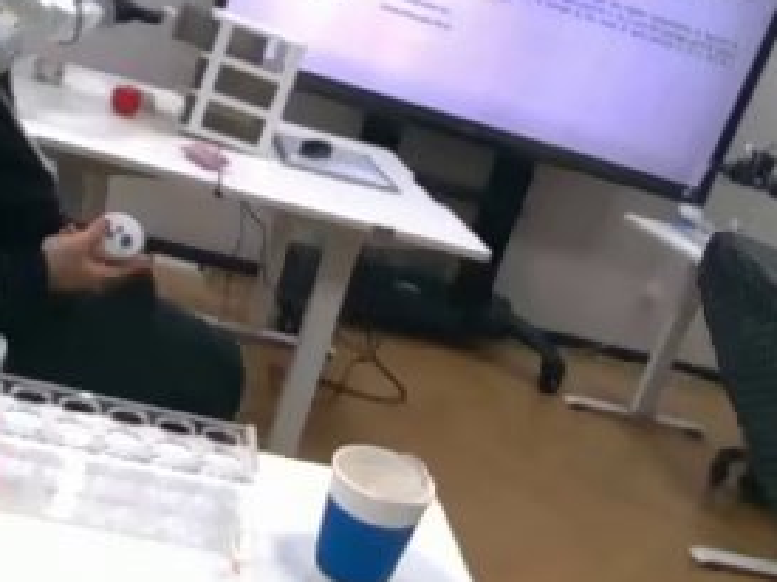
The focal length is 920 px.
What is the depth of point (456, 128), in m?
3.278
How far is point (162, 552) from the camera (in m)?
0.668
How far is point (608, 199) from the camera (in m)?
3.765
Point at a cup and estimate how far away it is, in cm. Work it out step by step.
Position in the image: (382, 487)
Opposite edges: (326, 511), (415, 529)
Size in pixels = sqrt((415 - 326)**2 + (529 - 511)**2) = 91 px
True size ~ 6.5 cm
Depth = focal length * true size / size in pixels = 920 * 6.5 / 91 = 65.7 cm
